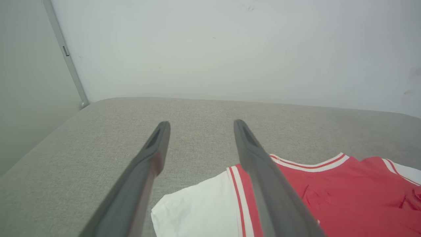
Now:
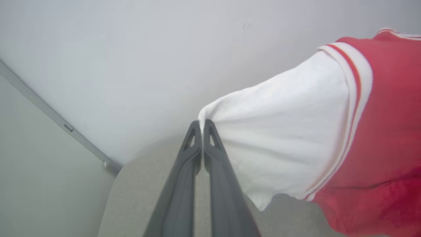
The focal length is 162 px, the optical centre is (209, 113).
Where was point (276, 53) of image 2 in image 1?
[262, 39]
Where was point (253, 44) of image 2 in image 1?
[244, 25]
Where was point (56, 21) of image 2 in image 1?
out of view
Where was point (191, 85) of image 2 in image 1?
[182, 49]
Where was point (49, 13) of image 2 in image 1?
out of view
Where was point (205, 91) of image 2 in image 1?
[193, 59]
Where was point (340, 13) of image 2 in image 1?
[320, 17]
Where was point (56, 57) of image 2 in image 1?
out of view
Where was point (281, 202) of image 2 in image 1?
[232, 139]
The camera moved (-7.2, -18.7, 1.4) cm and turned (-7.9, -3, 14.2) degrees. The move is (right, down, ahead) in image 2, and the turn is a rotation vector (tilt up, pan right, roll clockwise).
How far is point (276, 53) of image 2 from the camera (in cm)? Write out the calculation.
Same point in image 1: (262, 39)
Lens distortion: small
With the camera's turn undone = (262, 39) rotated by (7.9, 3, -14.2) degrees = (252, -5)
Shift in y = -5 - 53 = -58 px
Pixels from centre = -5 - 113 = -118 px
Depth = (focal length × move down - pixels from centre × move ahead) / shift = (162 × (-18.7) - (-118) × 1.4) / (-58) = (-3029.4 - (-165.2)) / (-58) = -2864.2 / (-58) = 49.4 cm
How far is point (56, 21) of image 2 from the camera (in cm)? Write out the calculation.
Same point in image 1: out of view, so can't triangulate
Depth ≈ 38.8 cm
